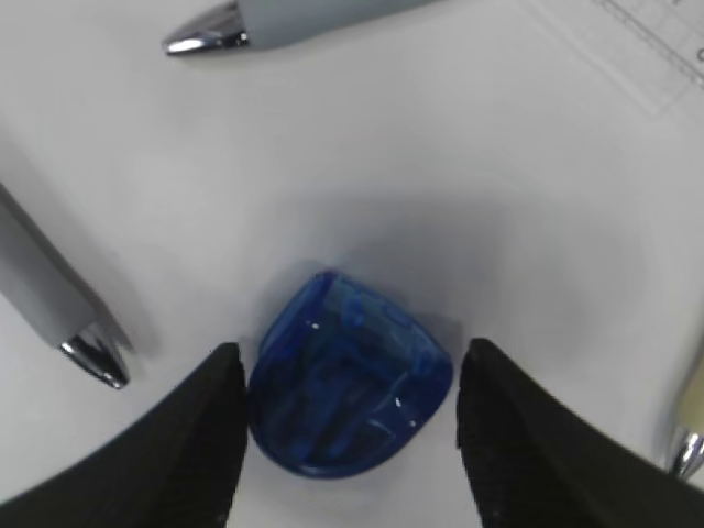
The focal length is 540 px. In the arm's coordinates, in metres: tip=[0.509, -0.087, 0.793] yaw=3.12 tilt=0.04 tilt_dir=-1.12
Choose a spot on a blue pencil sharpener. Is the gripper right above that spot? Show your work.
Blue pencil sharpener: pixel (347, 380)
Going straight down, the gripper lands at: (349, 356)
Gap right in the picture ≈ -0.001 m
Gap up in the picture ≈ 0.002 m
Picture right, in the arm's axes = (cos(yaw), sin(yaw)) = (cos(3.12), sin(3.12)) = (-1.000, 0.022)
Picture up, in the arm's axes = (-sin(yaw), cos(yaw)) = (-0.022, -1.000)
Move = gap right * picture right + gap up * picture up = -0.001 * (-1.000, 0.022) + 0.002 * (-0.022, -1.000) = (0.001, -0.002) m
Goal = tip + move = (0.509, -0.087) + (0.001, -0.002) = (0.510, -0.089) m
Length of the move = sqrt(0.001^2 + (-0.002)^2) = 0.002 m
Lined up (within 0.02 m)? 0.002 < 0.02, so yes
